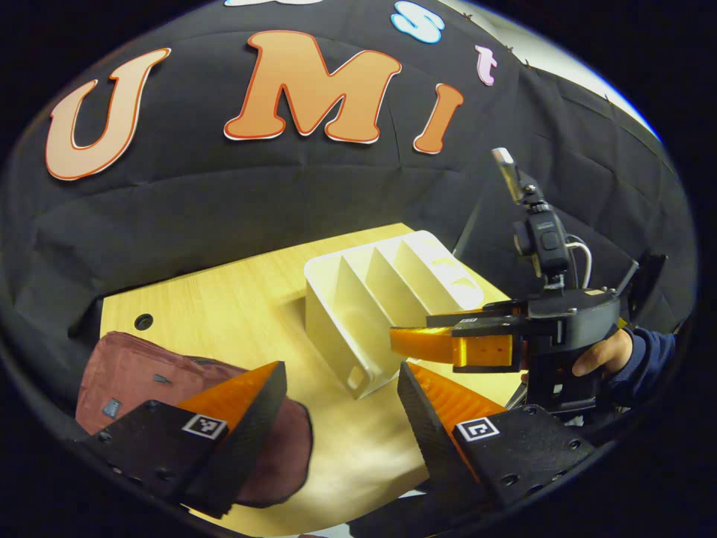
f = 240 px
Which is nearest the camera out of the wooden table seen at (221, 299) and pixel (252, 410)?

Pixel (252, 410).

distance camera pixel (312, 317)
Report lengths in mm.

434 mm.

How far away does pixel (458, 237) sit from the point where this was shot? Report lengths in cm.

117.2 cm.

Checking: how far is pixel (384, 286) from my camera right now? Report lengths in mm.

499 mm.

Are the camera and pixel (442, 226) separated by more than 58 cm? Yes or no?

Yes.

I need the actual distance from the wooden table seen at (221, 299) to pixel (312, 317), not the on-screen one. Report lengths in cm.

26.3 cm.

